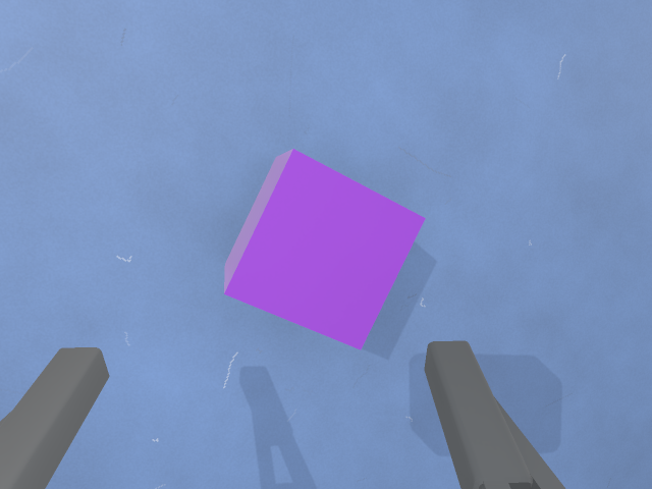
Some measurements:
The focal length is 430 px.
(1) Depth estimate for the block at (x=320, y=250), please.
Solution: 11.2 centimeters
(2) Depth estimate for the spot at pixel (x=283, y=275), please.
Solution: 11.1 centimeters
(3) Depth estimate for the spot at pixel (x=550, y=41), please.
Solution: 16.2 centimeters
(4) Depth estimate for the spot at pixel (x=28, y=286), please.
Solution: 13.5 centimeters
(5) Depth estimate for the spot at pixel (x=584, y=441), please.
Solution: 19.4 centimeters
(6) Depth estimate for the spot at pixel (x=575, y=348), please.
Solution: 18.5 centimeters
